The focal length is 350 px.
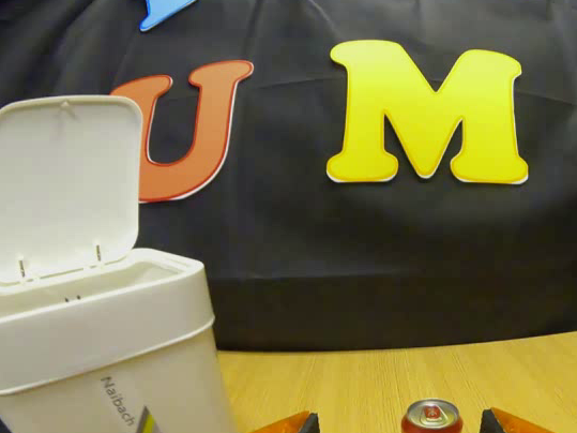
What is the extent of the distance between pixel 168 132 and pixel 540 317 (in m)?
0.811

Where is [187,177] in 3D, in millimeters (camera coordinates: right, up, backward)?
(-183, 83, -596)

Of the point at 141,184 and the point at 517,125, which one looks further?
the point at 141,184

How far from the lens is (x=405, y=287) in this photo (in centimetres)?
53.2

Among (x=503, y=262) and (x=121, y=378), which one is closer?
(x=121, y=378)

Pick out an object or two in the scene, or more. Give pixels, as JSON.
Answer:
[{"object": "garbage bin", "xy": [93, 367]}]

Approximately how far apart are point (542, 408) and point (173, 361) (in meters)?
0.454

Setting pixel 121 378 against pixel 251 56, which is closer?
pixel 121 378

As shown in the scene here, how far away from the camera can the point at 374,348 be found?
21.95 inches

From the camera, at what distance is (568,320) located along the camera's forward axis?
47.0 cm

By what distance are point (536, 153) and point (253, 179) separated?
0.494 m

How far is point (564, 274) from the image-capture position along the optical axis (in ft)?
1.538

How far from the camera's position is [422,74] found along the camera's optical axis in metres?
0.515

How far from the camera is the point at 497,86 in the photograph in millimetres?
492

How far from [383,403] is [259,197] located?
16.17 inches

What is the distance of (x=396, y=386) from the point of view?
0.439 meters

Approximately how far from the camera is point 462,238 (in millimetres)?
504

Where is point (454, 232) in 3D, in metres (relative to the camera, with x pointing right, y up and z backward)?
(0.266, -0.023, -0.506)
